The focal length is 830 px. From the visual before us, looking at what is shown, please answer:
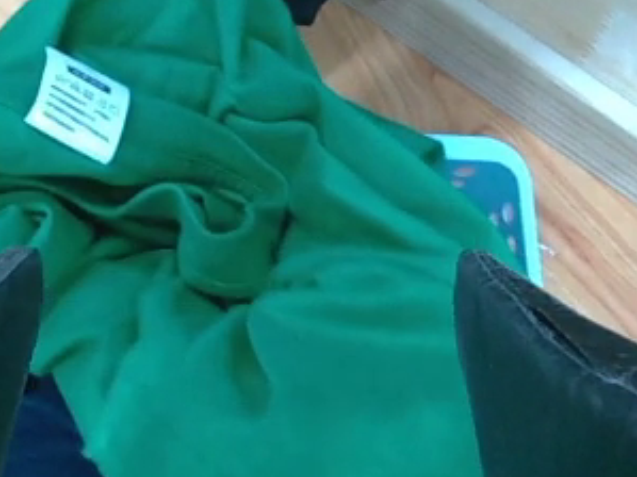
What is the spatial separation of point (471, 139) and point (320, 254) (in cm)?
13.5

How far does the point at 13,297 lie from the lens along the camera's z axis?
13.3 cm

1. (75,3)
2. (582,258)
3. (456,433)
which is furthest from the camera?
(582,258)

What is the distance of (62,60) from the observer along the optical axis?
0.821 ft

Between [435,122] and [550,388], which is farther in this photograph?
[435,122]

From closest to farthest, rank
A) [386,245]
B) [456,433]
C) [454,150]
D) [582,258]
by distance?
1. [456,433]
2. [386,245]
3. [454,150]
4. [582,258]

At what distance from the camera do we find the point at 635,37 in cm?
46.8

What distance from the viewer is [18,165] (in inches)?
9.43

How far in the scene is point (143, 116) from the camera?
0.266 meters

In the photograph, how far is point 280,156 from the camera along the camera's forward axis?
0.867ft

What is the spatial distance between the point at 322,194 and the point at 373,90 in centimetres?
21.1

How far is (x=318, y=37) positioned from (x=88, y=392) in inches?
10.75

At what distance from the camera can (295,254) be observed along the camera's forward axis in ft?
0.813

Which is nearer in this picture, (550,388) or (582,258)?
(550,388)

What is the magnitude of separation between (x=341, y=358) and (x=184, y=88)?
0.368ft

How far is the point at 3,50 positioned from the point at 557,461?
215 mm

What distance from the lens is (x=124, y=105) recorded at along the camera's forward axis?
0.261 meters

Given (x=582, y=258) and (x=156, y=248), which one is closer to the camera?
(x=156, y=248)

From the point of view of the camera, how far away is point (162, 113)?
0.271 m

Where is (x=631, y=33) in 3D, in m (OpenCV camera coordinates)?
(0.178, -0.117, 0.469)

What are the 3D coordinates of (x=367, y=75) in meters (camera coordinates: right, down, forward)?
(0.026, -0.088, 0.445)

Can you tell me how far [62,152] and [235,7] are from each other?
7.2cm

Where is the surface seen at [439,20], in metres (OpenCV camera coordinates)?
(0.061, -0.111, 0.414)
